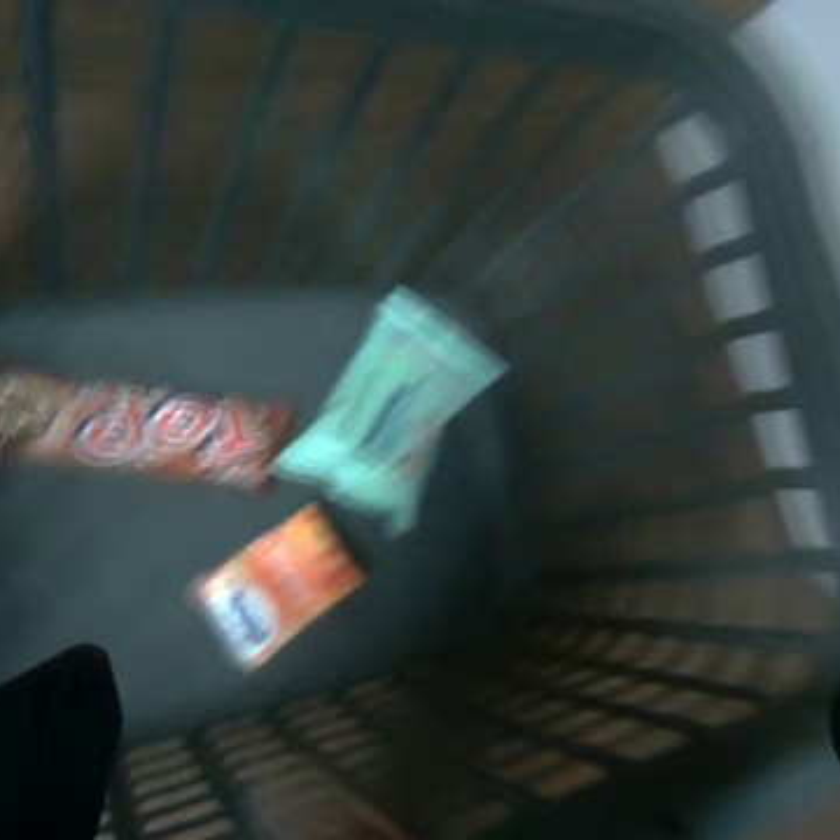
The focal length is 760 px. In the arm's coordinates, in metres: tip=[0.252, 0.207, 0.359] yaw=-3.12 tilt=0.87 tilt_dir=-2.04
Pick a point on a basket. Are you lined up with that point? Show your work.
Basket: at (96, 187)
Spot straight below the gripper: (142, 648)
Offset right in the picture ≈ -0.052 m
Offset up in the picture ≈ 0.182 m
Picture right, in the arm's axes = (cos(yaw), sin(yaw)) = (cos(-3.12), sin(-3.12)) = (-1.000, -0.022)
Picture up, in the arm's axes = (-sin(yaw), cos(yaw)) = (0.022, -1.000)
Move = offset right * picture right + offset up * picture up = -0.052 * (-1.000, -0.022) + 0.182 * (0.022, -1.000) = (0.056, -0.181) m
New position = tip + move = (0.252, 0.207) + (0.056, -0.181) = (0.308, 0.026) m
Length of the move = sqrt(0.056^2 + (-0.181)^2) = 0.189 m
Lined up (within 0.02 m)? 0.189 >= 0.02, so no
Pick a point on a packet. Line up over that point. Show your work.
Packet: at (17, 416)
Spot straight below the gripper: (142, 648)
Offset right in the picture ≈ -0.071 m
Offset up in the picture ≈ 0.107 m
Picture right, in the arm's axes = (cos(yaw), sin(yaw)) = (cos(-3.12), sin(-3.12)) = (-1.000, -0.022)
Picture up, in the arm's axes = (-sin(yaw), cos(yaw)) = (0.022, -1.000)
Move = offset right * picture right + offset up * picture up = -0.071 * (-1.000, -0.022) + 0.107 * (0.022, -1.000) = (0.073, -0.105) m
New position = tip + move = (0.252, 0.207) + (0.073, -0.105) = (0.325, 0.102) m
Length of the move = sqrt(0.073^2 + (-0.105)^2) = 0.128 m
Lined up to begin with (within 0.02 m)? 0.128 >= 0.02, so no
